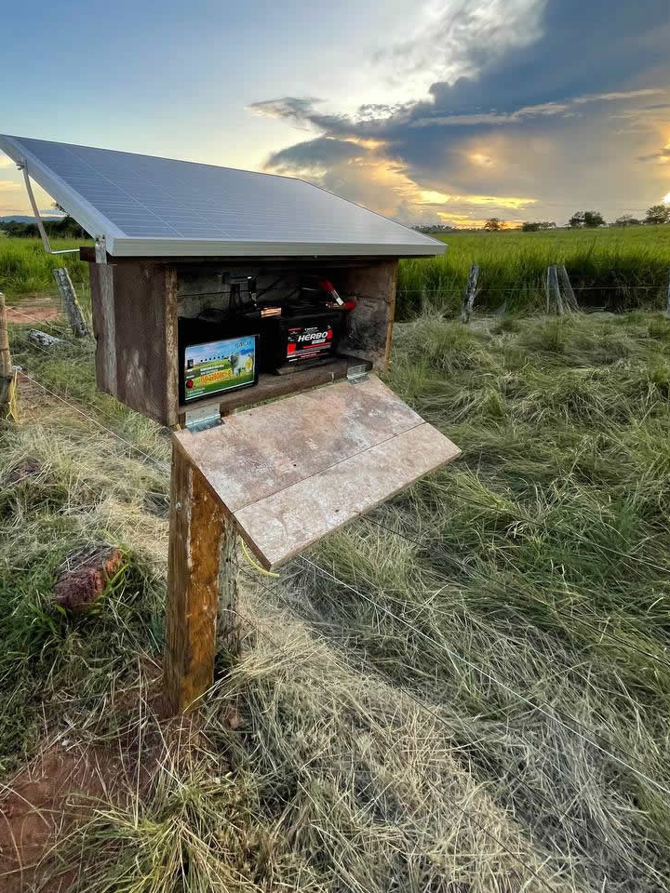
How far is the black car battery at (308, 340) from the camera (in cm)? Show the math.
Opposite edges: (259, 339), (340, 339)
Actual size ~ 27.7 cm
Apparent size = 340 - 259 = 81 px
Focal length ~ 510 px
Distance from the camera = focal length * actual size / apparent size = 510 * 27.7 / 81 = 174.4 cm
